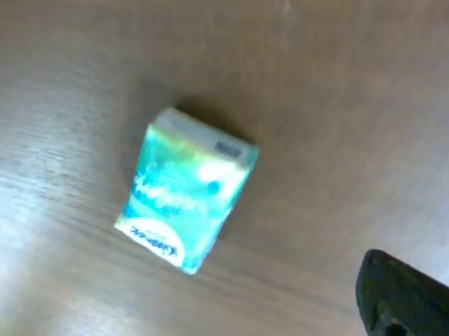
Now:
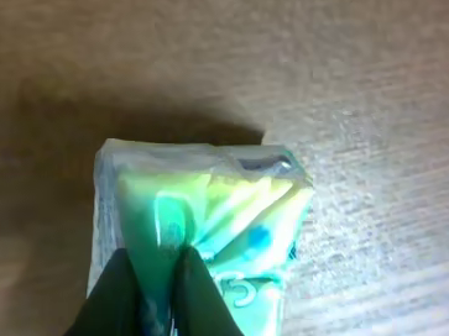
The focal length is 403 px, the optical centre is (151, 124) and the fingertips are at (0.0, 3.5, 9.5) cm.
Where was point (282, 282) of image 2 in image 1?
[222, 216]
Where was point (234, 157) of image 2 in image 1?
[219, 141]
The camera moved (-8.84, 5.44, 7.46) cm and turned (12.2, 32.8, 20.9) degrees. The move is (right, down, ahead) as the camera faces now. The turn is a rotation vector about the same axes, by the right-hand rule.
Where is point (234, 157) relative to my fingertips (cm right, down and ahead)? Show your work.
Match in image 1: (219, 141)
Lens distortion: small
Without the rotation = (219, 141) rotated by (-12.2, -32.8, -20.9) degrees = (1, 251)
Parallax in x = 1 - 234 = -233 px
Pixels from centre = 1 - 151 = -150 px
Depth = (focal length * move right - pixels from centre * move ahead) / parallax = (403 * (-8.84) - (-150) * 7.46) / (-233) = (-3562.52 - (-1119)) / (-233) = -2443.52 / (-233) = 10.5 cm
Right of the camera = (x - centre x) * depth / focal length = (234 - 151) * 10.5 / 403 = 2.2 cm
Down from the camera = (y - centre y) * depth / focal length = (157 - 124) * 10.5 / 403 = 0.9 cm
Offset = (right, down, depth) - fingertips = (2.2, 0.9, 10.5) - (0.0, 3.5, 9.5) = (2.2, -2.6, 1.0) cm
Between the fingers? no
